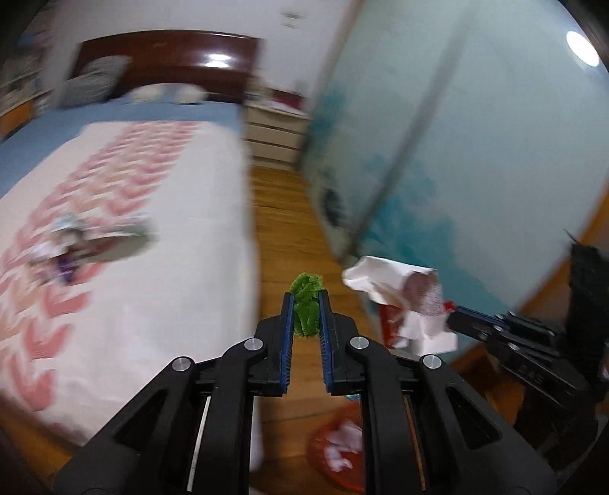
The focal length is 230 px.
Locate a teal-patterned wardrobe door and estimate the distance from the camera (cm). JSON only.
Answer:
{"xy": [456, 152], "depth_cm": 64.7}

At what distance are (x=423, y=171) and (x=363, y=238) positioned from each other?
0.469 meters

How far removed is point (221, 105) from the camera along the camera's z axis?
1.418 m

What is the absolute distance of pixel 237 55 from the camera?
54.84 inches

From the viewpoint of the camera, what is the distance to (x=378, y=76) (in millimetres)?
1038

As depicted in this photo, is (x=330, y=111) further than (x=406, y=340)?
Yes

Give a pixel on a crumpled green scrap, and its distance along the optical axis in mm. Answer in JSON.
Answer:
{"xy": [305, 305], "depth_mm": 115}

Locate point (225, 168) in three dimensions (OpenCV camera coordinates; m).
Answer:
(-0.238, -0.234, 0.657)

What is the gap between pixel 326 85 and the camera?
1678mm

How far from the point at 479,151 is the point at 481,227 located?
9.87 inches

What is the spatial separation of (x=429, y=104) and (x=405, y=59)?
370 millimetres

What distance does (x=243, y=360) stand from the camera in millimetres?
65

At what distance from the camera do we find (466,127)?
0.594 meters

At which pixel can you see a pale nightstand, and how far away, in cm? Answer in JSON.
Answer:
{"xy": [274, 133], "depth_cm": 172.4}

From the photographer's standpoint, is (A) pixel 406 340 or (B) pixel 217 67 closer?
(A) pixel 406 340

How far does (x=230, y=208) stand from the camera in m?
0.513

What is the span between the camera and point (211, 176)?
1.935 ft

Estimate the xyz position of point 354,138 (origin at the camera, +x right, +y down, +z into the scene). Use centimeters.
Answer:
(29.5, -62.8, 126.4)

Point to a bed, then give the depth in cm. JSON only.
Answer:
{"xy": [160, 267], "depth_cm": 31.4}

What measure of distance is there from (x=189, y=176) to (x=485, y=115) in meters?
0.943

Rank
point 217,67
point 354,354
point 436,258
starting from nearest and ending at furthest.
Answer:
point 354,354 < point 436,258 < point 217,67

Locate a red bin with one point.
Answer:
(335,453)
